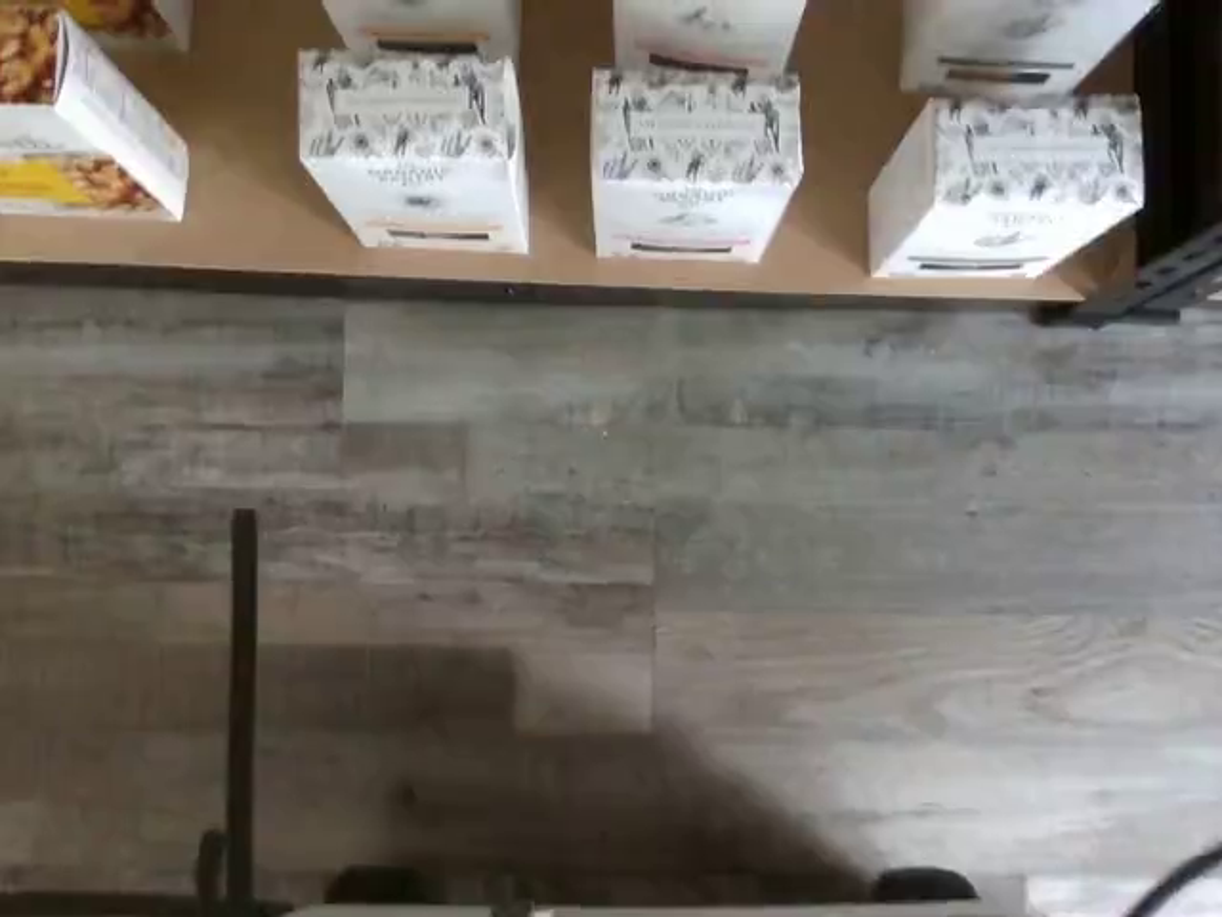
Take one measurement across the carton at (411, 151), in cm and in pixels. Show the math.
Actual size ≈ 12.7 cm
Edge pixels: (300, 151), (524, 151)
Apparent size = 524 − 300 = 224 px
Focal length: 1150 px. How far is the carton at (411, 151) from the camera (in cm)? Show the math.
Depth = focal length × actual size ÷ apparent size = 1150 × 12.7 ÷ 224 = 65.2 cm
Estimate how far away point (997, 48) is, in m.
0.774
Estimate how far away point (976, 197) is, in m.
0.662
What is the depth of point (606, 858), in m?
0.875
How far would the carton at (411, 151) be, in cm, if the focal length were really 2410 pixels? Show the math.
Depth = focal length × actual size ÷ apparent size = 2410 × 12.7 ÷ 224 = 136.6 cm
